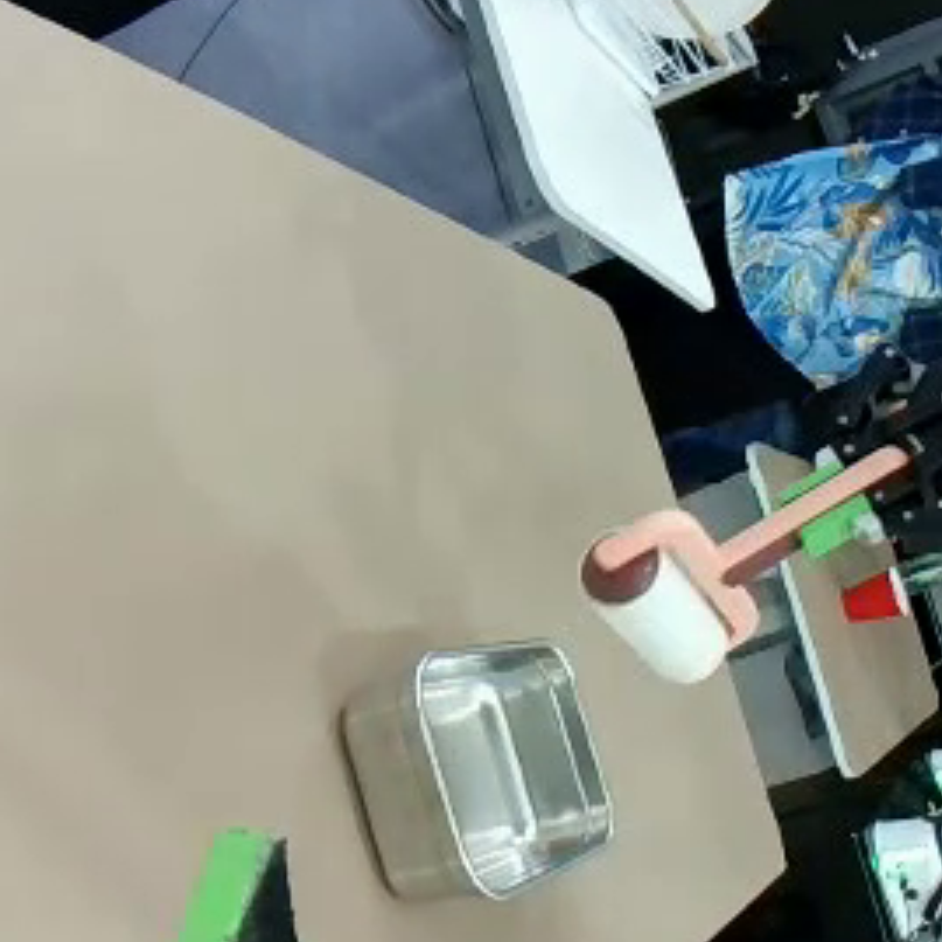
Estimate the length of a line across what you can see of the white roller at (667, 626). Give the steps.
Real size: about 4.4 cm
Edge pixels: (634, 653), (703, 599)
Size in pixels = sqrt((703 - 634)^2 + (653 - 599)^2) = 88 px
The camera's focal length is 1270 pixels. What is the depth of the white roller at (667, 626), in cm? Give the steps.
Depth = focal length * real size / size in pixels = 1270 * 4.4 / 88 = 63.5 cm
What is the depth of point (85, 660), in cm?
47.2
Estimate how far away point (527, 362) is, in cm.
100.6
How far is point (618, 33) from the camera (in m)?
1.706
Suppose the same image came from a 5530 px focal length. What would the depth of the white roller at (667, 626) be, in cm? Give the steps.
Depth = focal length * real size / size in pixels = 5530 * 4.4 / 88 = 276.5 cm
